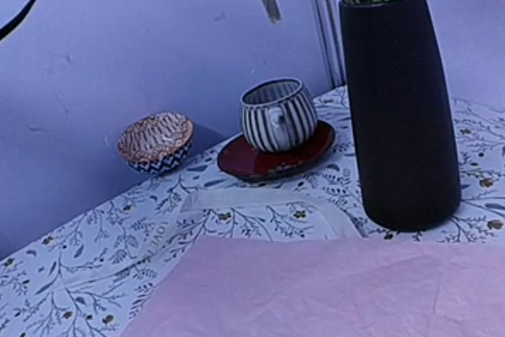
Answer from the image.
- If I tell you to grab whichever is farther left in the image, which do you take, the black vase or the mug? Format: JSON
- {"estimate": "the mug"}
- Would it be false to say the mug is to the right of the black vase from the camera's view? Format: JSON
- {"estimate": "yes"}
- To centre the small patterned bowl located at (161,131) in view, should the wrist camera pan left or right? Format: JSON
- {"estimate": "left"}
